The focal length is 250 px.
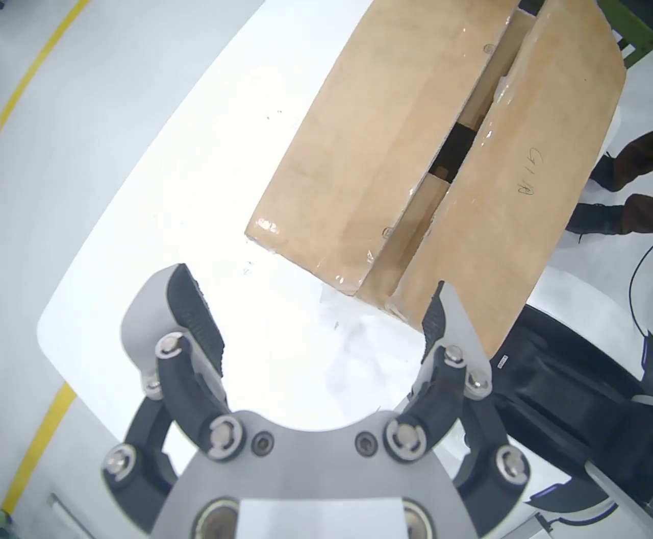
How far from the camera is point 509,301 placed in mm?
181

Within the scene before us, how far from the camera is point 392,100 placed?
0.196m

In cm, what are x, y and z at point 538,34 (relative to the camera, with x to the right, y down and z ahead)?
(19.2, -20.7, 18.2)

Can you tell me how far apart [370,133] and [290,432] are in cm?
21.2

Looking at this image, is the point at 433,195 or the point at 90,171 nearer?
the point at 433,195

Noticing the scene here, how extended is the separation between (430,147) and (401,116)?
0.036 metres

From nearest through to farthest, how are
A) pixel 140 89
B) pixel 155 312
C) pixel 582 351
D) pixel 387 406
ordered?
1. pixel 155 312
2. pixel 387 406
3. pixel 582 351
4. pixel 140 89

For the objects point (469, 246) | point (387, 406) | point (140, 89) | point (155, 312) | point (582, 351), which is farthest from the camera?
point (140, 89)

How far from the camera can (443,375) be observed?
0.076 metres

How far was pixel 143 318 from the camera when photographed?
8.4 cm

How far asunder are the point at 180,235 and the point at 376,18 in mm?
389

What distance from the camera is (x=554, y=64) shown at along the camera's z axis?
0.592 feet

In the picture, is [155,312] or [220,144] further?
[220,144]

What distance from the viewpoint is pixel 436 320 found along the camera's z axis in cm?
10.2

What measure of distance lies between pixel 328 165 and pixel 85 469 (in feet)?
6.163

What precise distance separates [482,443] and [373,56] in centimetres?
27.6

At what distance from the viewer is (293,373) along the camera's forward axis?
0.384 m

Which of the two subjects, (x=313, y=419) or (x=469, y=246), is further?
(x=313, y=419)

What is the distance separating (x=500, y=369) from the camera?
68.2 centimetres

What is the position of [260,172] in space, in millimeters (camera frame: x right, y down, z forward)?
(-92, -160, 391)

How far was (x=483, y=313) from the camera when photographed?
0.180 m

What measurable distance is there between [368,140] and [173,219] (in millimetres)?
359

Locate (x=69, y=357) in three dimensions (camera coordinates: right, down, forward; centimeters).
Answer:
(-47.4, 16.2, 43.2)
